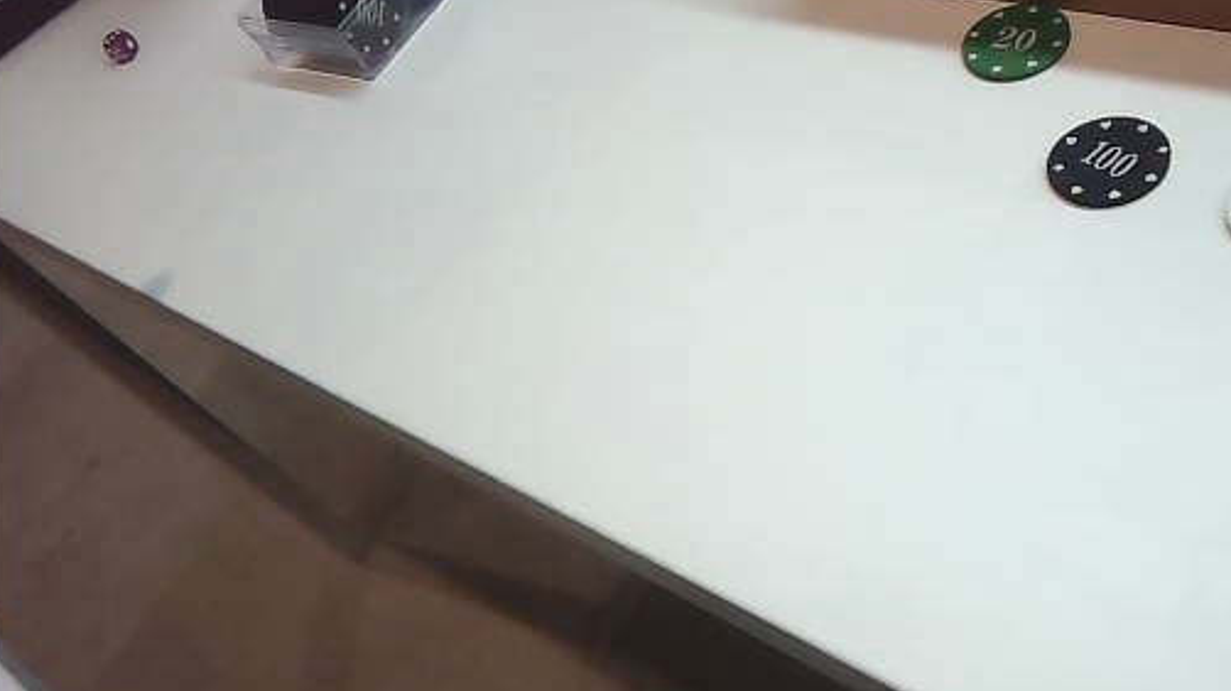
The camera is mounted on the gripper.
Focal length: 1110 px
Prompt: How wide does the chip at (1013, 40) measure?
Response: about 40 mm

